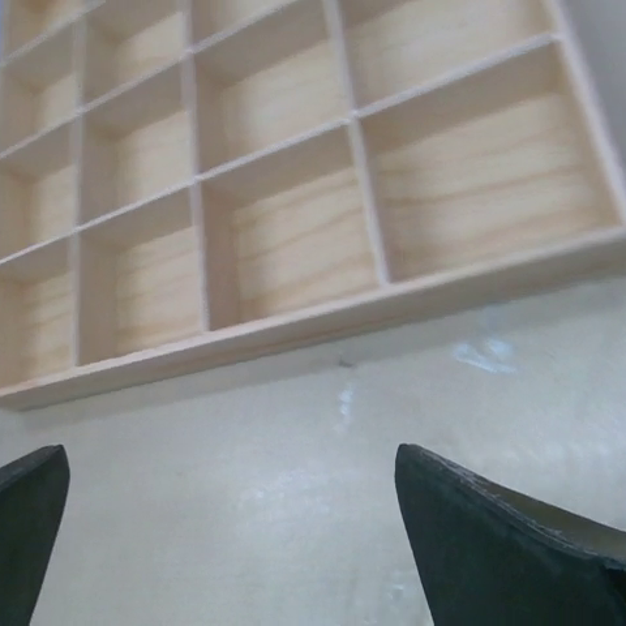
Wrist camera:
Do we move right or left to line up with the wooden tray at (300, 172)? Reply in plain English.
The answer is right.
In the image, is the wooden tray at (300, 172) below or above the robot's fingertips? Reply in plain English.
In the image, the wooden tray at (300, 172) is above the robot's fingertips.
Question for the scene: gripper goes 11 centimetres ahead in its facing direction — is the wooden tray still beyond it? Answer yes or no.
yes
